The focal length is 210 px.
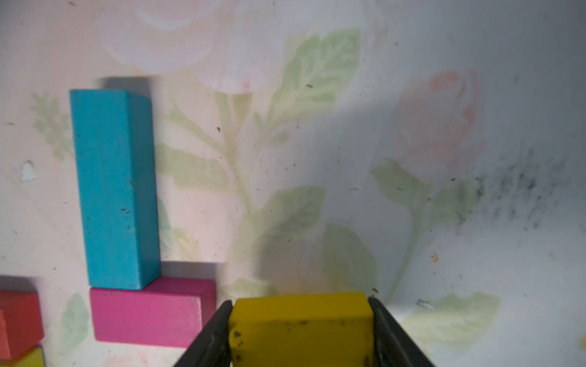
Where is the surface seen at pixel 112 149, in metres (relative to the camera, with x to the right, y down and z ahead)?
(-0.086, -0.017, 0.097)

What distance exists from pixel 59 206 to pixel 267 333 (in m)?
0.14

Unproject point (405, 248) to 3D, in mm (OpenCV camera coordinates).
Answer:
(57, 28, 105)

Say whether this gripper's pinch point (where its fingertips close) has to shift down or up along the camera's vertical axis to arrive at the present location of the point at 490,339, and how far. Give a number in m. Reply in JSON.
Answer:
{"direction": "down", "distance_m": 0.023}

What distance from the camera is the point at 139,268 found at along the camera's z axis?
10.4cm

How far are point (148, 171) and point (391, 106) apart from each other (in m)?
0.12

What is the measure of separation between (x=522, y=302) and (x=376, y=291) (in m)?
0.07

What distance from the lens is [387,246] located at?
105mm

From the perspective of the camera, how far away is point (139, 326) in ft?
0.35

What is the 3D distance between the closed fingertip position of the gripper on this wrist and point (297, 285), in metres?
0.02

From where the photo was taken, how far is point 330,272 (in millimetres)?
109

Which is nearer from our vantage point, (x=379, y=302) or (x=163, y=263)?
(x=379, y=302)

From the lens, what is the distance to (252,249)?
0.11 m

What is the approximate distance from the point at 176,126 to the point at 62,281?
11.5 cm

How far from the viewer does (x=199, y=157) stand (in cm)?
10.8

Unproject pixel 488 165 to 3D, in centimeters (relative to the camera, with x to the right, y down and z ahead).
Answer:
(9.2, -1.0, 9.7)

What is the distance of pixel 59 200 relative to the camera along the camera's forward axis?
0.12 metres

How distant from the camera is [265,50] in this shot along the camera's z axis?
99mm

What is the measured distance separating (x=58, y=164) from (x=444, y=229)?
0.693 ft

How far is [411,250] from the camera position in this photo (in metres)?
0.10

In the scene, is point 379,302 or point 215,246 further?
point 215,246

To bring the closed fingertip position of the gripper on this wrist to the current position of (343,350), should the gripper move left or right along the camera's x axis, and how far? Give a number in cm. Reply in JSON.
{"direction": "right", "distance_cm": 1.8}

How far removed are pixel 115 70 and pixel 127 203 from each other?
0.07m

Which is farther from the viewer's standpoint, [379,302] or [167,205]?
[167,205]

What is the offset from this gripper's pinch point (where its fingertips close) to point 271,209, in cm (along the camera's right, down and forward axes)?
(-1.2, -4.0, 1.3)
